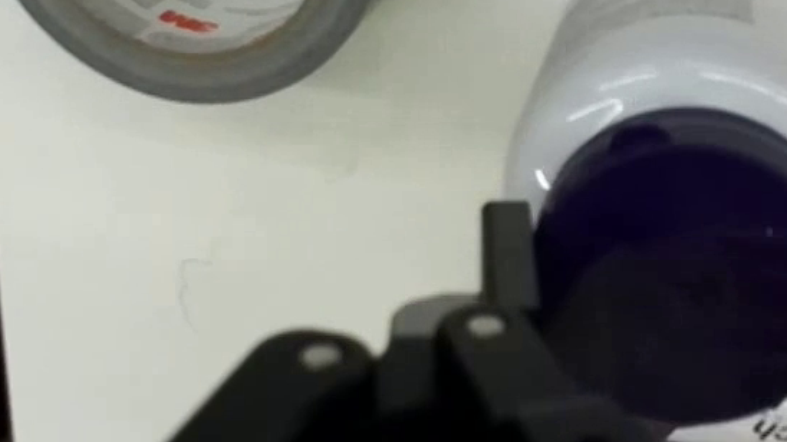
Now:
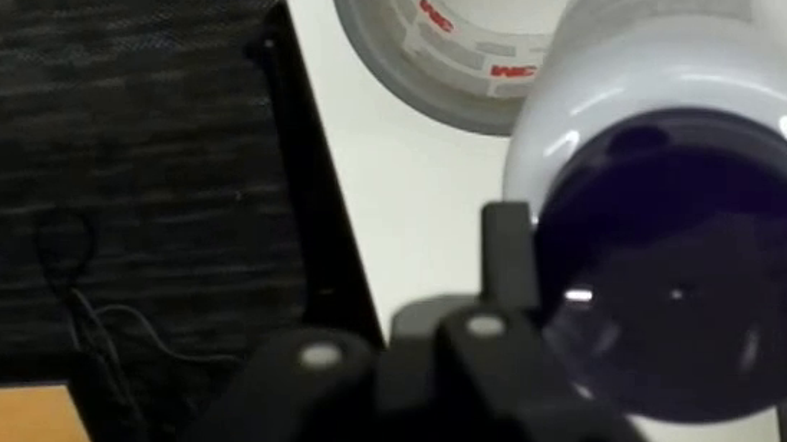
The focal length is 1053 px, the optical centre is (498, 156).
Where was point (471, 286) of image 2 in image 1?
[113, 276]
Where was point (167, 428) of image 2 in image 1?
out of view
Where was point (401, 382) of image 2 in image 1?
on the gripper
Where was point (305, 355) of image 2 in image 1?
on the gripper
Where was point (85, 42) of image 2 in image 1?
out of view
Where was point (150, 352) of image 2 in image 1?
out of view
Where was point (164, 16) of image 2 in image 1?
out of view
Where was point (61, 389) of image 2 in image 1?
out of view
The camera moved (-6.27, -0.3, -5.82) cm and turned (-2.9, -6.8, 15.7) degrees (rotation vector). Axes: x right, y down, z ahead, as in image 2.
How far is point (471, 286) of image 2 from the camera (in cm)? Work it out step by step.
In image 1: (113, 276)
Lens distortion: small
With the camera's turn undone = (113, 276) rotated by (2.9, 6.8, -15.7) degrees = (287, 299)
Disparity in x = 287 - 471 = -184 px
Pixels from centre = 287 - 498 = -211 px
Depth = (focal length * move right - pixels from centre * move ahead) / disparity = (1053 * (-6.27) - (-211) * (-5.82)) / (-184) = (-6602.31 - 1228.02) / (-184) = -7830.33 / (-184) = 42.6 cm
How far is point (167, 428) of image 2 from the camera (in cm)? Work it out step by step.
In image 1: out of view, so can't triangulate
Estimated depth ≈ 155.4 cm
